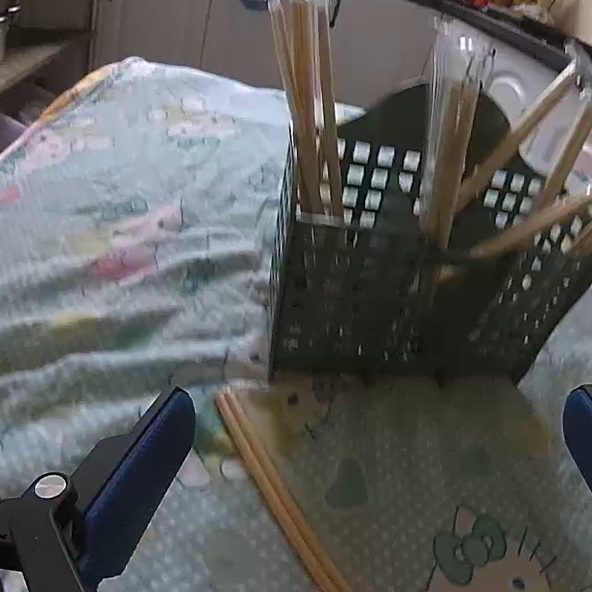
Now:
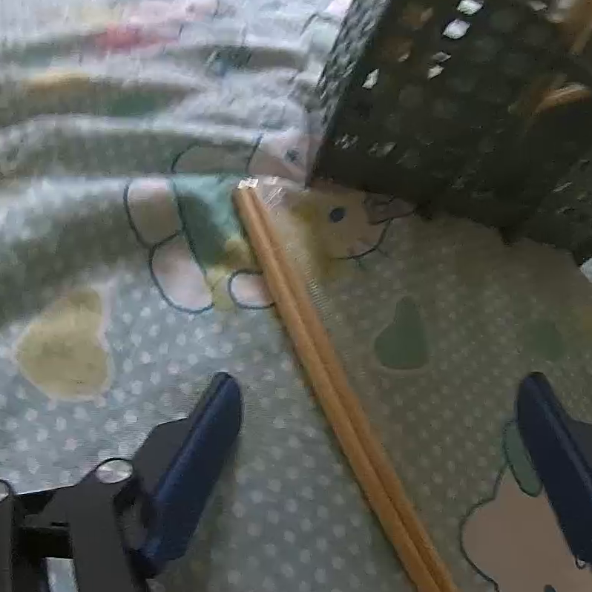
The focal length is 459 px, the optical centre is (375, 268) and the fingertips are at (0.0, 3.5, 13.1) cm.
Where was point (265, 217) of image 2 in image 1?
[239, 415]
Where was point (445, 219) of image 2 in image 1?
[383, 381]
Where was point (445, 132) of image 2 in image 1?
[361, 324]
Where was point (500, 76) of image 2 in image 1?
[388, 282]
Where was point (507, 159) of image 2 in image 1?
[425, 323]
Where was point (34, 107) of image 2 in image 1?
[59, 346]
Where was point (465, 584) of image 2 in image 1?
out of view
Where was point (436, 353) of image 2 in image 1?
[374, 493]
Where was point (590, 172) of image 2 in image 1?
[498, 317]
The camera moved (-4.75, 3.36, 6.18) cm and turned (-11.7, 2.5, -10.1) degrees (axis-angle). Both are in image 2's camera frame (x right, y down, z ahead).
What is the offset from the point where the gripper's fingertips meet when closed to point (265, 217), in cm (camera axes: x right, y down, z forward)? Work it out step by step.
Match in image 1: (239, 415)
Lens distortion: too large to triangulate
Depth by eye ≈ 16.2 cm
Right of the camera ≈ -4.0 cm
Down from the camera ≈ -1.9 cm
From the fingertips = (right, down, depth) - fingertips = (-4.0, -1.9, 16.2) - (0.0, 3.5, 13.1) = (-4.0, -5.4, 3.1) cm
Would closing now pinch that exact spot? no
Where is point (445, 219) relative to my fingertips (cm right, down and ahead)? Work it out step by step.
Match in image 1: (383, 381)
Lens distortion: small
Without the rotation = (383, 381) rotated by (11.7, -2.5, 10.1) degrees = (352, 284)
Disparity in x = 352 - 445 = -93 px
Pixels from centre = 352 - 375 = -23 px
Depth = (focal length * move right - pixels from centre * move ahead) / disparity = (459 * (-4.75) - (-23) * 6.18) / (-93) = (-2180.25 - (-142.14)) / (-93) = -2038.11 / (-93) = 21.9 cm
Right of the camera = (x - centre x) * depth / focal length = (445 - 375) * 21.9 / 459 = 3.3 cm
Down from the camera = (y - centre y) * depth / focal length = (219 - 268) * 21.9 / 459 = -2.3 cm
From the fingertips = (right, down, depth) - fingertips = (3.3, -2.3, 21.9) - (0.0, 3.5, 13.1) = (3.3, -5.8, 8.8) cm
Would closing now pinch that exact spot? no
